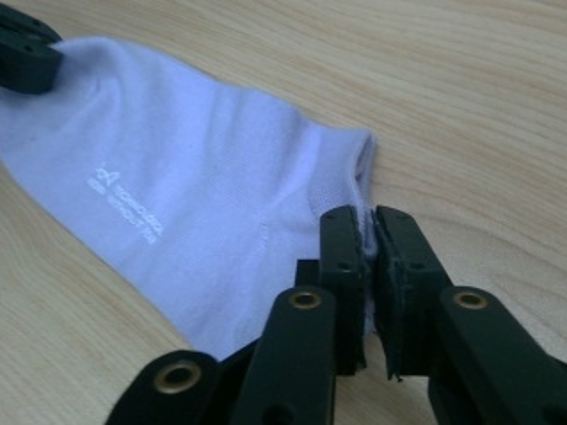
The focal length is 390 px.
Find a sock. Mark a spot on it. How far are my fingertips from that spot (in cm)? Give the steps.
Where the fingertips would meet: pixel (360, 235), depth: about 11.2 cm
Sock: pixel (180, 168), depth: about 13.4 cm
Ahead = object depth - fingertip depth = 13.4 - 11.2 = 2.2 cm
Right of the fingertips: about -6.1 cm
Down from the fingertips: about -2.2 cm
Distance = sqrt(ahead^2 + right^2 + down^2) = sqrt(2.2^2 + (-6.1)^2 + (-2.2)^2) = 6.8 cm
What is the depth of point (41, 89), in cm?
16.2
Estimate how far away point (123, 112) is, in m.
0.152
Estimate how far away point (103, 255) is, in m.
0.133
